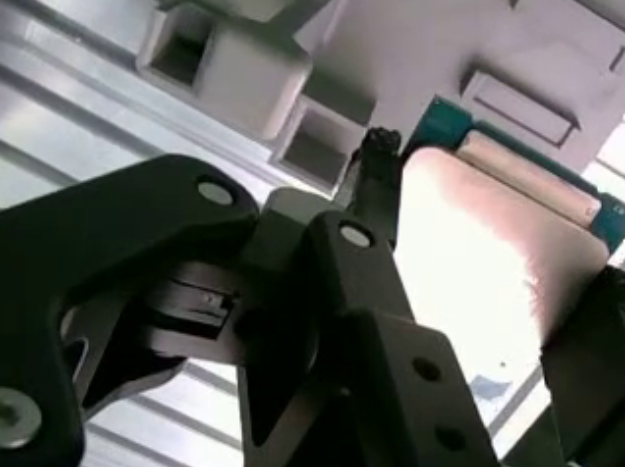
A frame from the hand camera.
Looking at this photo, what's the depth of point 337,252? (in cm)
Estimated at 10.4 cm.

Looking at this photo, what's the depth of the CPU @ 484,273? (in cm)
Estimated at 14.4 cm.

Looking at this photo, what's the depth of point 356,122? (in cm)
Estimated at 35.5 cm.

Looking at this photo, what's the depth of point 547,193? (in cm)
Estimated at 13.7 cm.

